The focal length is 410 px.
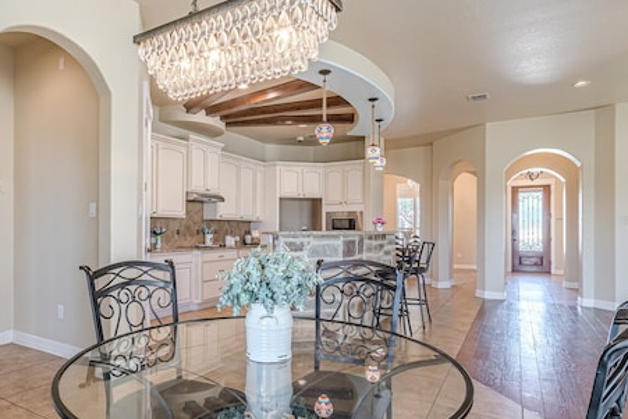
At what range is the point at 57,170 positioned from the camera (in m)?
3.45

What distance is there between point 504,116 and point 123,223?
6.24 metres

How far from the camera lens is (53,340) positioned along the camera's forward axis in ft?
11.1

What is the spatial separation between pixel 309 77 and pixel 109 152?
214 cm

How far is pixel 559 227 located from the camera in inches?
455

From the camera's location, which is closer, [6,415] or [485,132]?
[6,415]

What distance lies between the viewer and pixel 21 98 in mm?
3709

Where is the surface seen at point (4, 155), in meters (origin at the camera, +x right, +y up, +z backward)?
(-3.04, 0.54, -3.70)

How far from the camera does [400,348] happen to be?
181 centimetres

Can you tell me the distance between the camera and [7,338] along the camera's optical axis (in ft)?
11.8

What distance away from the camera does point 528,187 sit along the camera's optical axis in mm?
12047

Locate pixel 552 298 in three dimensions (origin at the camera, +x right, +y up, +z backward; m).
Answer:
(4.02, -1.55, -7.41)

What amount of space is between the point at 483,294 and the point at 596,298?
1514mm

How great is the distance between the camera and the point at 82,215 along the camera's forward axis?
327 centimetres

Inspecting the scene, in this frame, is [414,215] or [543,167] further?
[414,215]

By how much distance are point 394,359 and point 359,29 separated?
123 inches

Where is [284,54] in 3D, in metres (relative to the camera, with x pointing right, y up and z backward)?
(-0.18, 0.86, -2.32)

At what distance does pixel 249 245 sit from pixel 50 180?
403cm

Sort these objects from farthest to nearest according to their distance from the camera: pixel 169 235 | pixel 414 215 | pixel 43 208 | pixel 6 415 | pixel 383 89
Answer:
pixel 414 215, pixel 169 235, pixel 383 89, pixel 43 208, pixel 6 415

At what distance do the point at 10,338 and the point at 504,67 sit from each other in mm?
5960

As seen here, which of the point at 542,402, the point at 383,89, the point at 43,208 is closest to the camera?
the point at 542,402

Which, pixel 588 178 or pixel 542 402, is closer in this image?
pixel 542 402

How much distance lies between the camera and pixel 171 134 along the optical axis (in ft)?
19.8
